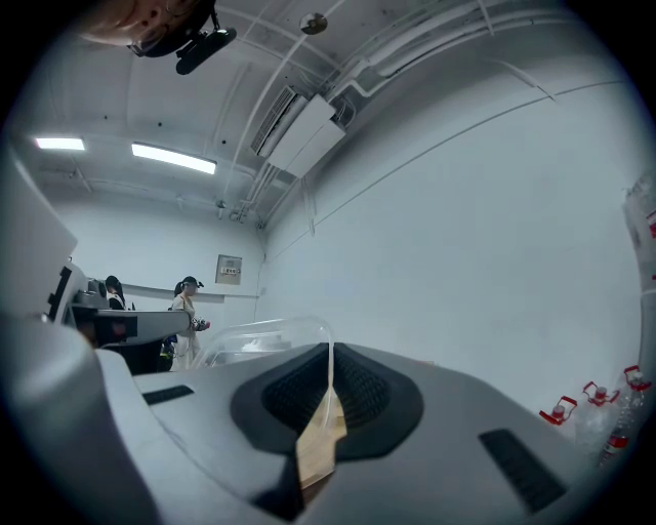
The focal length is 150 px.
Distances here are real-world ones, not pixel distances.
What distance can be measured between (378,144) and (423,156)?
59.9 cm

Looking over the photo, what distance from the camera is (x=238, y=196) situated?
8.547ft

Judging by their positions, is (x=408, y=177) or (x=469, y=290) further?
(x=408, y=177)

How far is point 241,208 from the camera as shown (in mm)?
2669

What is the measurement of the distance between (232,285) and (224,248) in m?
0.749

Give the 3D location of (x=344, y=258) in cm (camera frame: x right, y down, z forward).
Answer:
(13.3, -5.8, 143.6)

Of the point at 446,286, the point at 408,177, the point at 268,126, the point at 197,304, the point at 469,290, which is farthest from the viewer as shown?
the point at 197,304

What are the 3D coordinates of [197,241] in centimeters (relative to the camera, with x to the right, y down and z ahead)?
(-252.8, -45.0, 238.6)

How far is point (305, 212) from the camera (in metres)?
2.119

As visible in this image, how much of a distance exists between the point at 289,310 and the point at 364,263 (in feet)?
4.437

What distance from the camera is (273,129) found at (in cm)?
131.7

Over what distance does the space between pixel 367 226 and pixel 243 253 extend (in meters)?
2.679

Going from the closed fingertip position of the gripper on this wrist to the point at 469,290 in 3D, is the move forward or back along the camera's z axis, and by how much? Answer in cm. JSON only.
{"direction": "forward", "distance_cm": 57.2}

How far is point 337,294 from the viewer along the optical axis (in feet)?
4.726

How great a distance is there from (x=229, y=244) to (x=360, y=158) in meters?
2.801

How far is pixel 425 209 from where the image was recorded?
3.032 ft

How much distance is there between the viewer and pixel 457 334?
0.683 meters

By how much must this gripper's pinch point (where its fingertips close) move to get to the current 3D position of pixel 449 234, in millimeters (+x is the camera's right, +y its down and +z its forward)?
(729, -241, 692)

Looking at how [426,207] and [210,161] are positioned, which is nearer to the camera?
[426,207]

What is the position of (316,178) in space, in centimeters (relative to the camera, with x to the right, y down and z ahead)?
(-21.8, -129.7, 214.2)

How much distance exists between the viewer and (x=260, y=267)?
3.108 m

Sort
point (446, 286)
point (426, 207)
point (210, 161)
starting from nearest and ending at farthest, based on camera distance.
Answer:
point (446, 286), point (426, 207), point (210, 161)

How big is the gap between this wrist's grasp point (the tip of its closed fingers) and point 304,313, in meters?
1.793

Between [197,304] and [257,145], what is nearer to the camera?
[257,145]

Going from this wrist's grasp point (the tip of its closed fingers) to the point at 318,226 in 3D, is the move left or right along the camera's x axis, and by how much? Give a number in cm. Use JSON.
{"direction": "left", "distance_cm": 14.4}

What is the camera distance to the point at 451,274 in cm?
76.7

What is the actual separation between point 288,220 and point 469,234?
2.445 m
